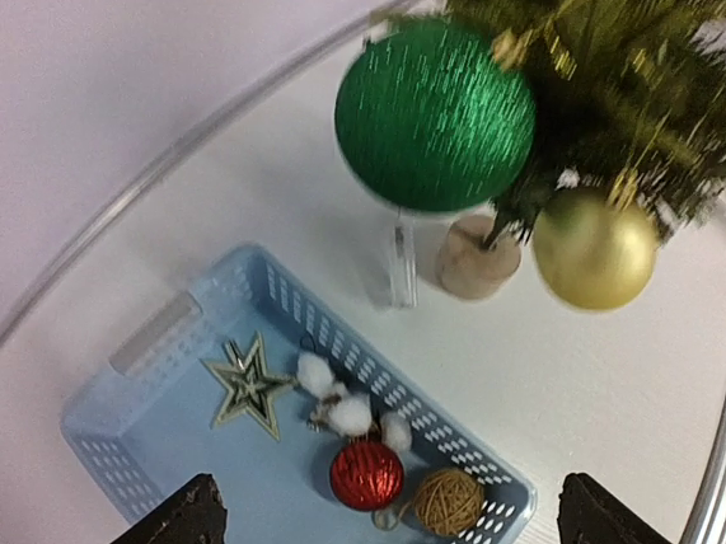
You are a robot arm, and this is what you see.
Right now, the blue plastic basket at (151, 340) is 0.26 meters from the gripper tips.
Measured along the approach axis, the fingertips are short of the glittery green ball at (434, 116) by 0.08 meters.
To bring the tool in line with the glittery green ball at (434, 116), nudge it right.
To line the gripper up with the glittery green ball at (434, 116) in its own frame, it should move 0.01 meters right and 0.08 meters up.
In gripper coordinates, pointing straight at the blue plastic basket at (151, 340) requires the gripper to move down.
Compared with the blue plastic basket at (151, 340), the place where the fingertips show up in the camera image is lower.
